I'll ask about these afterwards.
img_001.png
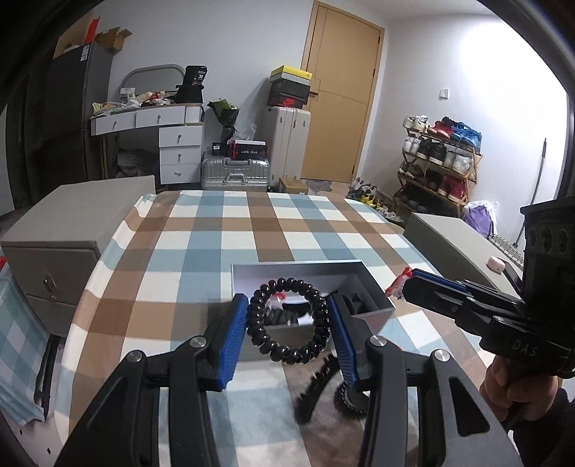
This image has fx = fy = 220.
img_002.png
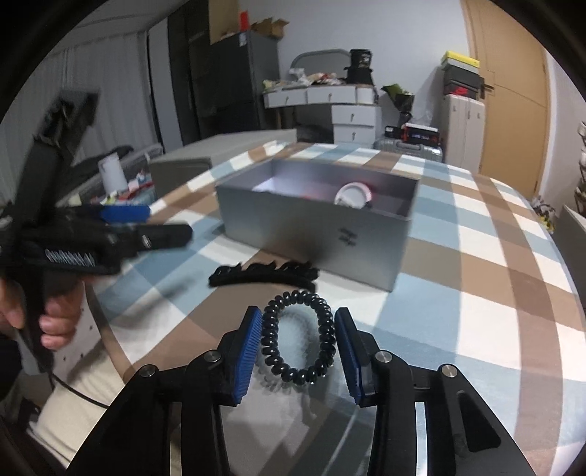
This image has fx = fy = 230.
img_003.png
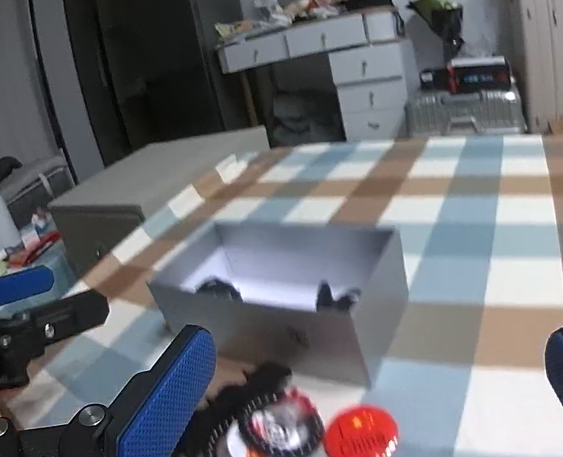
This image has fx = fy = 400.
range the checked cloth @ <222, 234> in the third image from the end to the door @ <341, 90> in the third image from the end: 2295 millimeters
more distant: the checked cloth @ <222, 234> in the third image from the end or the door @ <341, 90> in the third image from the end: The door
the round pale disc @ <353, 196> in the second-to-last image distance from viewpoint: 228 millimeters
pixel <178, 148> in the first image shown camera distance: 1391 millimeters
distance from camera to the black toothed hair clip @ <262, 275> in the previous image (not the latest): 180 millimeters
